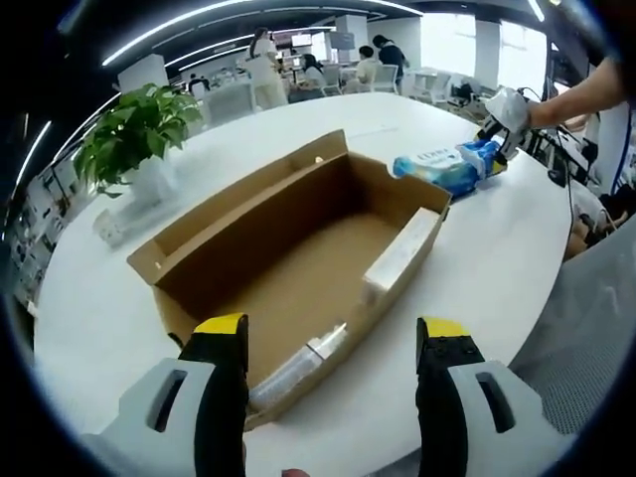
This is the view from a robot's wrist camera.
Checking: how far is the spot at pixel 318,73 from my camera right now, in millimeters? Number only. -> 2495
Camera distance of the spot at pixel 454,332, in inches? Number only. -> 3.0
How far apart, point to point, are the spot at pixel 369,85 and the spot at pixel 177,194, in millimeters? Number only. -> 3127
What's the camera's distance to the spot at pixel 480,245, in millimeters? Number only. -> 252
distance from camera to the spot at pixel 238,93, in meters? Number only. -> 1.375
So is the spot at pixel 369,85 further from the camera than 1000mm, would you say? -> Yes.
